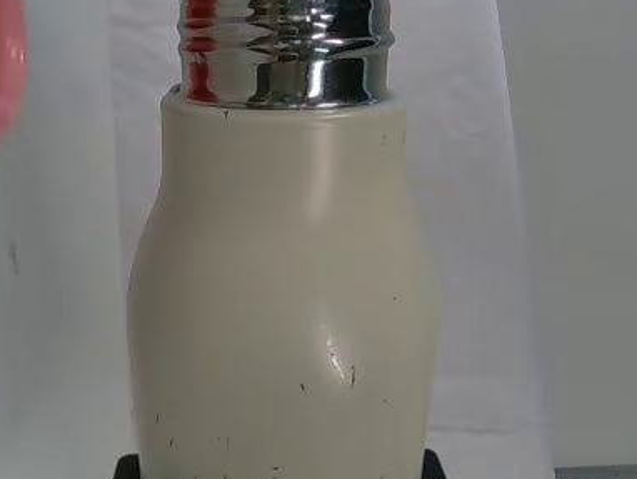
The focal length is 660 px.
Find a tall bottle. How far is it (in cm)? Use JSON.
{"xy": [282, 292], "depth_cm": 11.5}
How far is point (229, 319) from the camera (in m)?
0.118
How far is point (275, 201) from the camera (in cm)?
11.3
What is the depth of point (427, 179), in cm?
50.5
